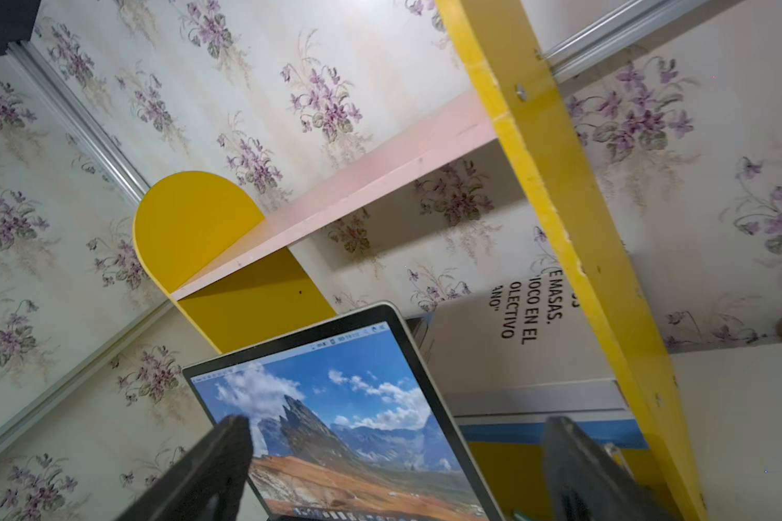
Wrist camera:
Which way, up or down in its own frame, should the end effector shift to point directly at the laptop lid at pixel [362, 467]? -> down
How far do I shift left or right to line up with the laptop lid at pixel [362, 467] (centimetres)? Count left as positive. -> 2.3
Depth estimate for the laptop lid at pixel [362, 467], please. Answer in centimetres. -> 29.3
